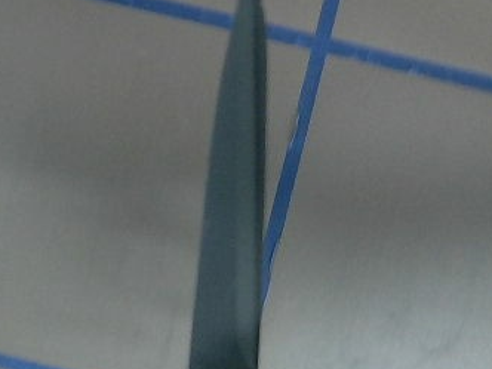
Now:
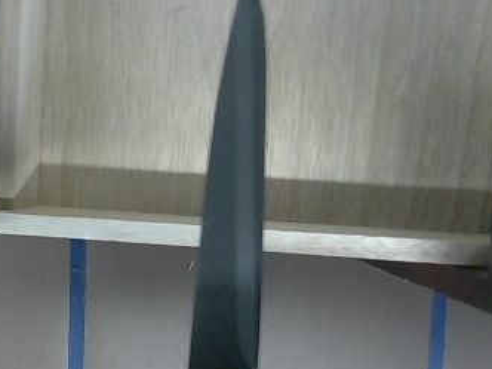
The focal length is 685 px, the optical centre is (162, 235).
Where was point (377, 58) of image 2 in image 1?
out of view
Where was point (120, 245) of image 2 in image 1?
out of view
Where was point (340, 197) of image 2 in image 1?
out of view
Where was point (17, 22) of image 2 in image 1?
out of view
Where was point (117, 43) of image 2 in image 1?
out of view
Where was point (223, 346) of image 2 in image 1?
moved
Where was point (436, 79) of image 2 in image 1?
out of view
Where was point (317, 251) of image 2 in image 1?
out of view
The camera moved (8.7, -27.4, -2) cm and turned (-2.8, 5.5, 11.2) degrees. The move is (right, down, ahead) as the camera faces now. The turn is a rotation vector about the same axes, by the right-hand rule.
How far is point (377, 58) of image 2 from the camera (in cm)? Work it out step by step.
Match in image 1: out of view, so can't triangulate
Depth ≈ 31.1 cm
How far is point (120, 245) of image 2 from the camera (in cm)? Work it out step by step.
Match in image 1: out of view, so can't triangulate
Depth ≈ 43.6 cm
